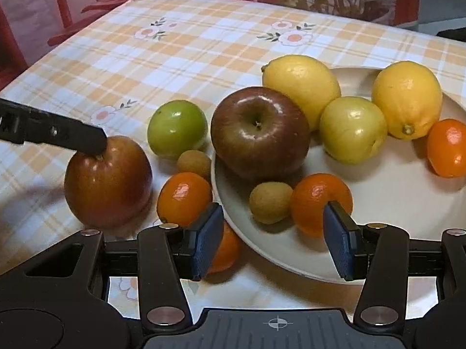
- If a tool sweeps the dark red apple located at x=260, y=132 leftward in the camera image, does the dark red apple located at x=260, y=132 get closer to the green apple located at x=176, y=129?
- yes
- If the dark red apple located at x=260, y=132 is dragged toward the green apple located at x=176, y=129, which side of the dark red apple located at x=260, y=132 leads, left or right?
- left
